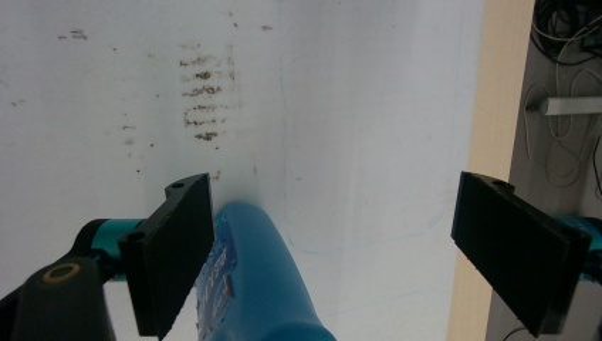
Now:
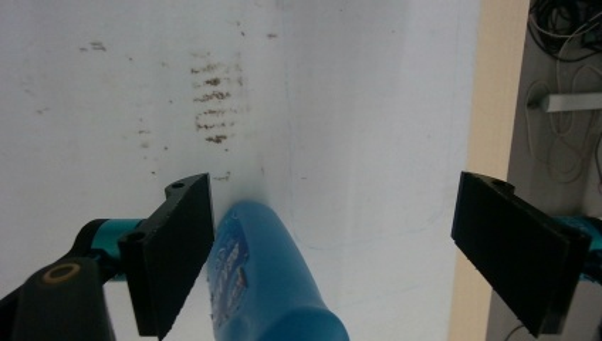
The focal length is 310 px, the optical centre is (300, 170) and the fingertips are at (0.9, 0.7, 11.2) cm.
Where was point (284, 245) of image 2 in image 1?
[276, 250]
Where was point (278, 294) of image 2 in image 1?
[266, 307]
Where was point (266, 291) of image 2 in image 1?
[254, 303]
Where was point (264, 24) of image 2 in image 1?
[259, 15]
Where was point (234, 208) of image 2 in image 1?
[225, 209]
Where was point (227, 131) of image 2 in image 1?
[218, 128]
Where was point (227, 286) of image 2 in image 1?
[213, 294]
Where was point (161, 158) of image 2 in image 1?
[146, 156]
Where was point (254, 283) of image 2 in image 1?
[241, 293]
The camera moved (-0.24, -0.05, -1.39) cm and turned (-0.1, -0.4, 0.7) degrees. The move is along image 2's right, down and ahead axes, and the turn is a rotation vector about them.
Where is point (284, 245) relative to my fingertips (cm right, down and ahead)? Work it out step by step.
In image 1: (276, 250)
Lens distortion: small
With the camera's turn undone = (276, 250) rotated by (0.1, 0.4, -0.7) degrees = (279, 250)
Shift in x = 279 - 284 = -5 px, too small to triangulate
Depth by eye ~ 19.1 cm
Right of the camera = (x - centre x) * depth / focal length = (284 - 300) * 19.1 / 310 = -1.0 cm
Down from the camera = (y - centre y) * depth / focal length = (245 - 170) * 19.1 / 310 = 4.6 cm
From the fingertips = (right, down, depth) - fingertips = (-1.0, 4.6, 19.1) - (0.9, 0.7, 11.2) = (-1.9, 3.9, 7.9) cm
If I closed now, would that point be between the fingertips? no
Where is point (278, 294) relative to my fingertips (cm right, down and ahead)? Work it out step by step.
In image 1: (266, 307)
Lens distortion: small
With the camera's turn undone = (266, 307) rotated by (0.1, 0.4, -0.7) degrees = (270, 307)
Shift in y = 307 - 294 = 13 px
Pixels from centre = 307 - 170 = 137 px
Depth = (focal length * move down - pixels from centre * move ahead) / shift = (310 * (-0.05) - 137 * (-1.39)) / 13 = (-15.5 - (-190.43)) / 13 = 174.93 / 13 = 13.5 cm
Right of the camera = (x - centre x) * depth / focal length = (278 - 300) * 13.5 / 310 = -1.0 cm
Down from the camera = (y - centre y) * depth / focal length = (294 - 170) * 13.5 / 310 = 5.4 cm
From the fingertips = (right, down, depth) - fingertips = (-1.0, 5.4, 13.5) - (0.9, 0.7, 11.2) = (-1.9, 4.7, 2.3) cm
If I closed now, would that point be between the fingertips? no
